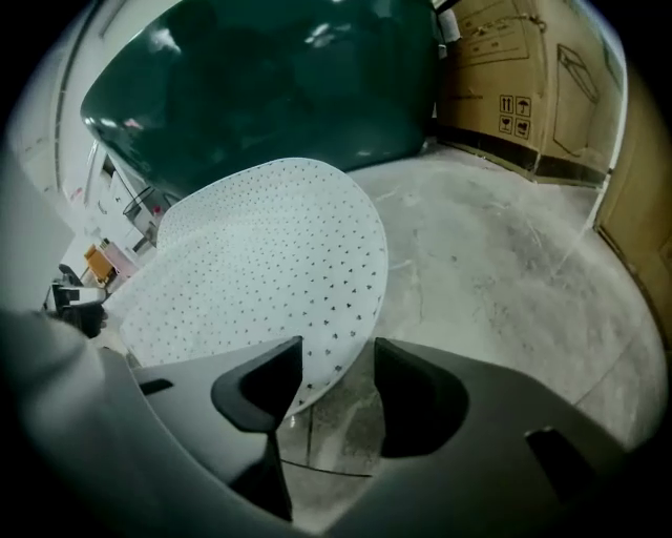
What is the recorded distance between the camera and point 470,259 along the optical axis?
5.66 inches

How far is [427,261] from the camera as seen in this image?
157 mm

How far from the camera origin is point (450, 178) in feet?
0.88

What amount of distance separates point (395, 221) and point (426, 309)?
0.13 m

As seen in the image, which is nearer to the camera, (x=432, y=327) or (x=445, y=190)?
(x=432, y=327)

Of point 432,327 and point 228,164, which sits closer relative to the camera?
point 432,327

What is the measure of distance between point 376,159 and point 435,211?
289 mm

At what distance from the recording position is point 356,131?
12.71 inches

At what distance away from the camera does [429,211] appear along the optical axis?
208mm

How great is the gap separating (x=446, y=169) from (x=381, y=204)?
0.23 meters

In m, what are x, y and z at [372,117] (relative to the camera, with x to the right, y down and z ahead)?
(0.089, -0.354, 0.297)

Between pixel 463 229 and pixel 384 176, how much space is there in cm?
23.2

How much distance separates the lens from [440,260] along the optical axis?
0.15m

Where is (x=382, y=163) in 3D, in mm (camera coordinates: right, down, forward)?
(136, -289, 402)

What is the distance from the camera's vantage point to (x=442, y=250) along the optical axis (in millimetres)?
161

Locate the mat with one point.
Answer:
(263, 274)

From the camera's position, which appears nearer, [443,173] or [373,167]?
[443,173]

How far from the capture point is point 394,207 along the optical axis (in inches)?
9.27
